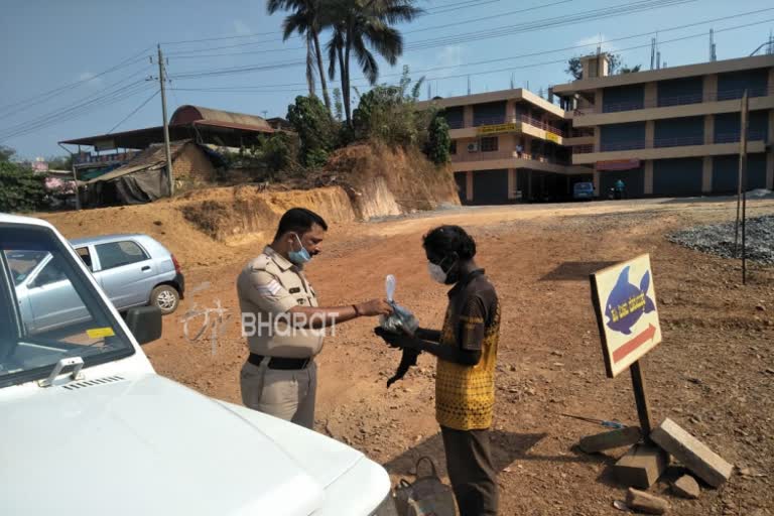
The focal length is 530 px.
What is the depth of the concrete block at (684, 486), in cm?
321.1
